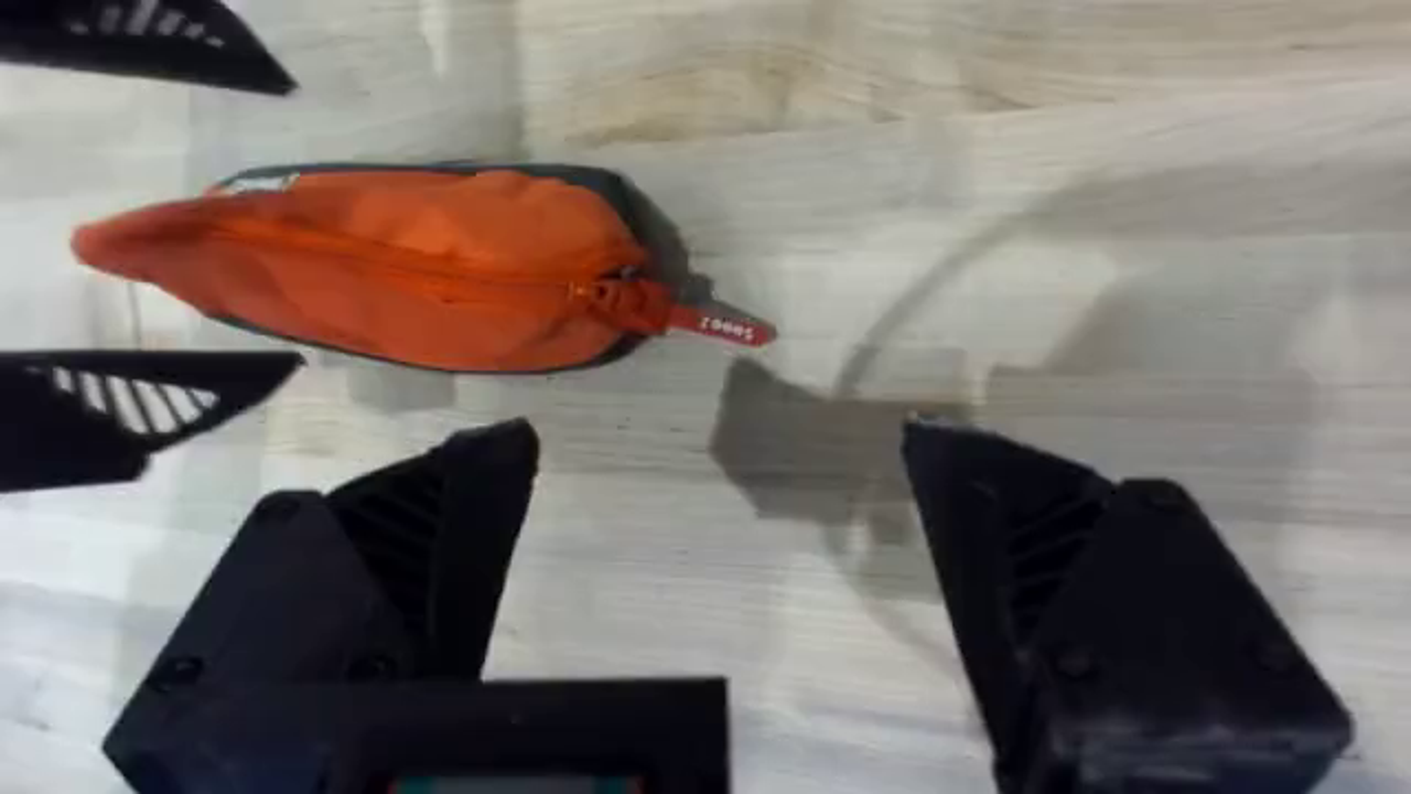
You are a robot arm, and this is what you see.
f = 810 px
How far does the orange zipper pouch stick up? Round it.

Approx. 4 inches

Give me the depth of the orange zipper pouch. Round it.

Approx. 10 inches

